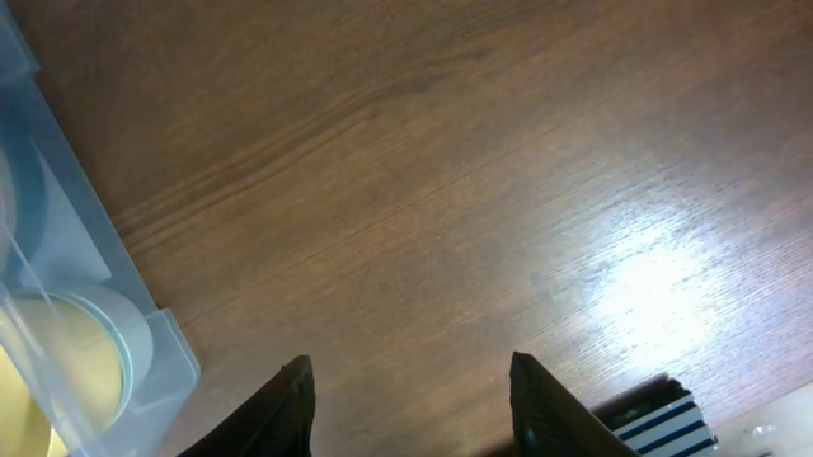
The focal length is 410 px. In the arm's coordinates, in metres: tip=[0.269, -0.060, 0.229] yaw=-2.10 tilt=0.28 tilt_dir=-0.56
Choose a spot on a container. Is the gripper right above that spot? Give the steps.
Container: at (76, 241)
Spot straight below the gripper: (401, 227)
Offset right in the picture ≈ -0.261 m
Offset up in the picture ≈ -0.014 m
Picture right, in the arm's axes = (cos(yaw), sin(yaw)) = (cos(-2.10), sin(-2.10)) = (-0.505, -0.863)
Picture up, in the arm's axes = (-sin(yaw), cos(yaw)) = (0.863, -0.505)
Move = offset right * picture right + offset up * picture up = -0.261 * (-0.505, -0.863) + (-0.014) * (0.863, -0.505) = (0.120, 0.232) m
Goal = tip + move = (0.269, -0.060) + (0.120, 0.232) = (0.389, 0.172) m
Distance to move = sqrt(0.120^2 + 0.232^2) = 0.261 m
Lined up (within 0.02 m)? 0.261 >= 0.02, so no
